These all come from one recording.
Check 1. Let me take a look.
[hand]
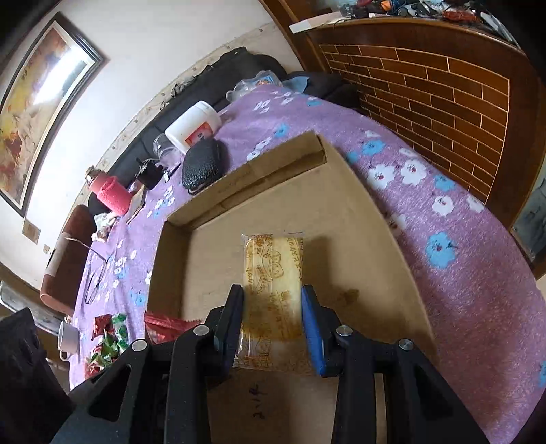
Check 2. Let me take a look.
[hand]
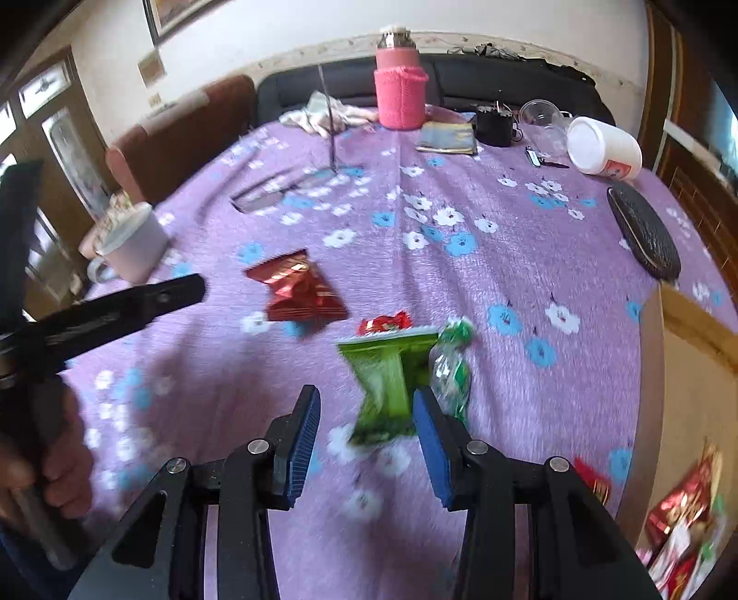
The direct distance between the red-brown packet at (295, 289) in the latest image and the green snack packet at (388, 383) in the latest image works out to 8.4cm.
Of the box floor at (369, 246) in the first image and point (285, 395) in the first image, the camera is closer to point (285, 395) in the first image.
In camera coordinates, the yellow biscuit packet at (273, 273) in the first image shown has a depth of 12.2cm.
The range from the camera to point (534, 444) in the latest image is 12.4cm.
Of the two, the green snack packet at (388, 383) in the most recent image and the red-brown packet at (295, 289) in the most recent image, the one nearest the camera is the green snack packet.
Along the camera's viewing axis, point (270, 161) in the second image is 38.3cm out.
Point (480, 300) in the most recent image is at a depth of 17.8cm.
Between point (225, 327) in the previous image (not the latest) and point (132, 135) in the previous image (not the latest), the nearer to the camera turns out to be point (225, 327) in the previous image (not the latest).
